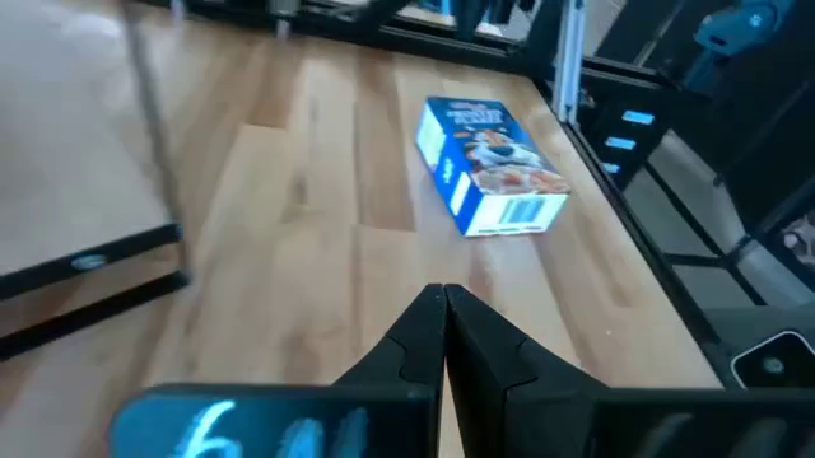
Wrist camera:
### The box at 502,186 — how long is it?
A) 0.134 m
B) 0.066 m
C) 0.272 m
A

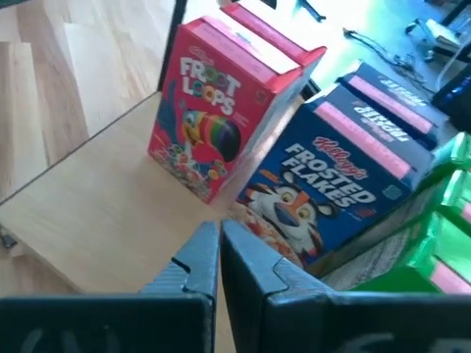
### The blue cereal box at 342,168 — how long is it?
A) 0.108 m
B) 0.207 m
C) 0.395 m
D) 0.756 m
A

